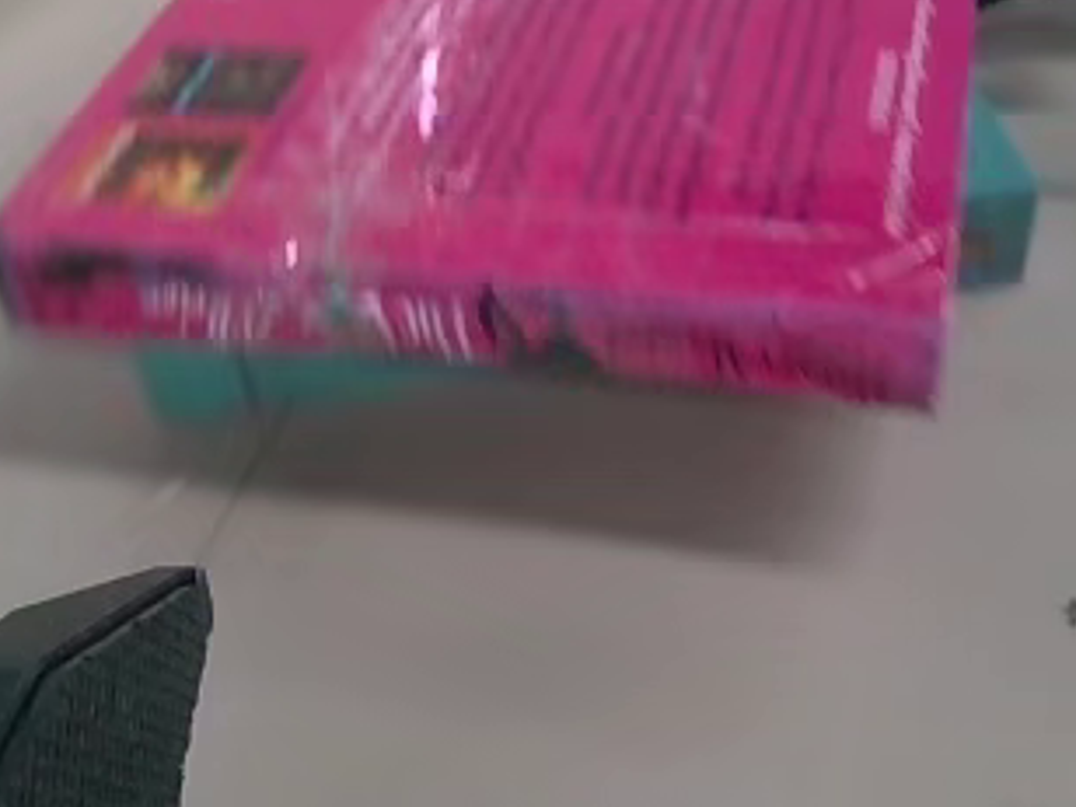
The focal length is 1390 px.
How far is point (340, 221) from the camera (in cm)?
30.2
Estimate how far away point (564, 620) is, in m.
0.30
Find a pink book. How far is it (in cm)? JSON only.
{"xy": [655, 165], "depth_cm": 30.5}
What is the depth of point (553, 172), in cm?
30.7
